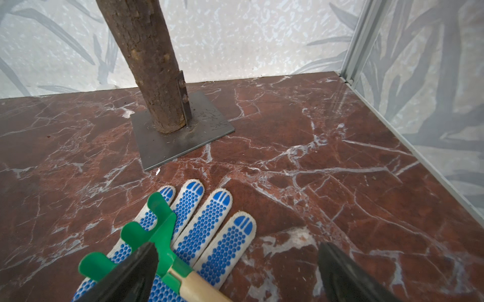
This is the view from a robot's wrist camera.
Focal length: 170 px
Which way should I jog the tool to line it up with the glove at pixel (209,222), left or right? Left
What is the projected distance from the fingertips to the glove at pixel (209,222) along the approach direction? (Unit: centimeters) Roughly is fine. About 7cm
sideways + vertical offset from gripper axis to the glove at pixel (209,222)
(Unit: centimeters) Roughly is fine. Left by 3cm, then down by 5cm
